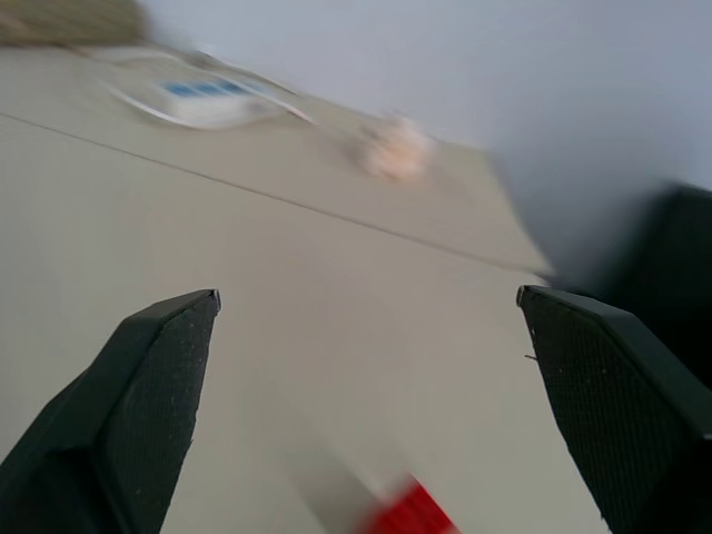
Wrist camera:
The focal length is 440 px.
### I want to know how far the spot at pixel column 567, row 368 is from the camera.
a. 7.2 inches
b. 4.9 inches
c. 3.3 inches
c

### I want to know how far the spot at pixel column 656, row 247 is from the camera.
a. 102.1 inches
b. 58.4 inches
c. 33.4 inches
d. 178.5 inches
c

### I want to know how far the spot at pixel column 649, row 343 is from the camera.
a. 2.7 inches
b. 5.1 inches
a

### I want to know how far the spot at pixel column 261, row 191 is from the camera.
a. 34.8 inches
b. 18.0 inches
b

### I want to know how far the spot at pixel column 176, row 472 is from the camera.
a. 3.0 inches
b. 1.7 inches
a

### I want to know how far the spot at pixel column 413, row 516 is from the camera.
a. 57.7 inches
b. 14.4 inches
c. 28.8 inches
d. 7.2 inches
d

